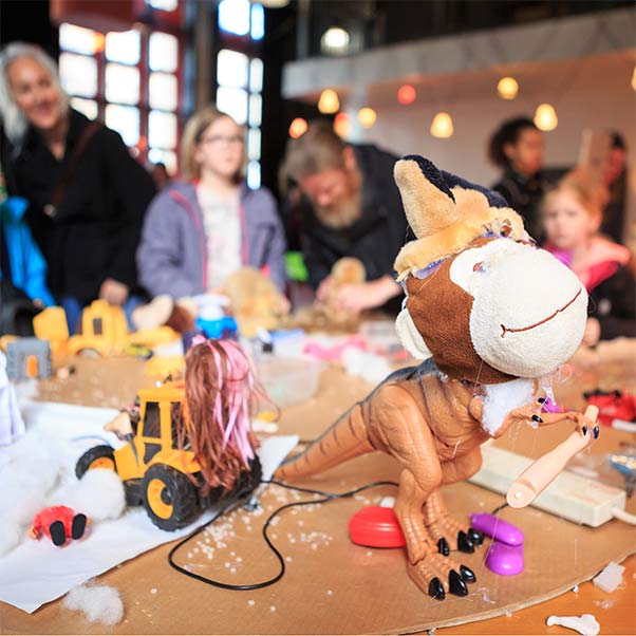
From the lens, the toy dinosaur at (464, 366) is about 1106 millimetres away.
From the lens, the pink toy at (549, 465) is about 1069 millimetres away.
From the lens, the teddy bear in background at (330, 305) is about 2412 millimetres away.
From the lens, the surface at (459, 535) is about 1227 millimetres away.
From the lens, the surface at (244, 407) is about 1280 millimetres away.
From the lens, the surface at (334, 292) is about 2413 millimetres away.
